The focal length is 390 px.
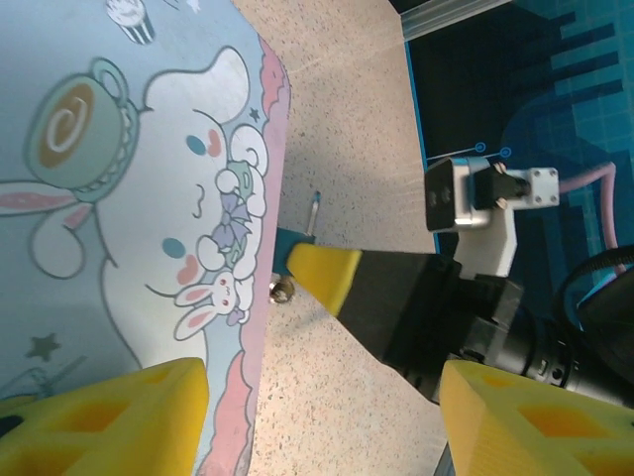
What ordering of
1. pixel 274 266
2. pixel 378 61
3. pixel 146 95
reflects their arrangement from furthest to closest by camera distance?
pixel 378 61
pixel 274 266
pixel 146 95

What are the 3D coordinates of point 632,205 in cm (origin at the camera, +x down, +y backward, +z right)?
(-4.8, -58.3, 48.2)

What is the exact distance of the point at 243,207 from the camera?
0.455 ft

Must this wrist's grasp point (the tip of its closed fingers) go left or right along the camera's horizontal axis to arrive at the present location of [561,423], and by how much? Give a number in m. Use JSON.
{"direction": "right", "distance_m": 0.043}

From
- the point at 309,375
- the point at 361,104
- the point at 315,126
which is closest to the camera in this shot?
the point at 309,375

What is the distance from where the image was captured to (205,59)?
0.131m

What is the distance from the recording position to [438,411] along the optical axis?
555 millimetres

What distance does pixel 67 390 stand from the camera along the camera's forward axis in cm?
8.2

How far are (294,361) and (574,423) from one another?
228 mm

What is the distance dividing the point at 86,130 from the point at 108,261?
0.032m

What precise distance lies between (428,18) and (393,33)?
12.0cm

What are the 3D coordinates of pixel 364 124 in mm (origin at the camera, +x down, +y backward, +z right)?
(-134, -458, 56)

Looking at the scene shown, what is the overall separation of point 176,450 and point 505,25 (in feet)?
2.589

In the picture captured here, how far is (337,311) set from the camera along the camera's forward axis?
0.190 metres

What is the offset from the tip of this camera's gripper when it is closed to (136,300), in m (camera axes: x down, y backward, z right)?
(-0.018, -0.006, -0.048)

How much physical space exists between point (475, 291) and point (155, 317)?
0.148m

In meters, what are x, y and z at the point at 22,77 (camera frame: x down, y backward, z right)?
(-0.034, -0.082, -0.063)

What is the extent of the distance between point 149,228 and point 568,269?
700 mm

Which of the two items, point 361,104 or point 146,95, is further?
point 361,104

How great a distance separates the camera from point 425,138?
73.5 centimetres

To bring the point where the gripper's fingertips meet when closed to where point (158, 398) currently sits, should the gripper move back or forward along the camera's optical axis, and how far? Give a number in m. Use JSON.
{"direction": "back", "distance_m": 0.023}

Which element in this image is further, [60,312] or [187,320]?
[187,320]

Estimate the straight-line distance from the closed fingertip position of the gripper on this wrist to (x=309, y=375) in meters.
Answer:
0.211

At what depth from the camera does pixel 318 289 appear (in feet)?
0.645

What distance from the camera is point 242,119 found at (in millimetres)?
144

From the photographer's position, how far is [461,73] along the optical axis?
69.7 cm
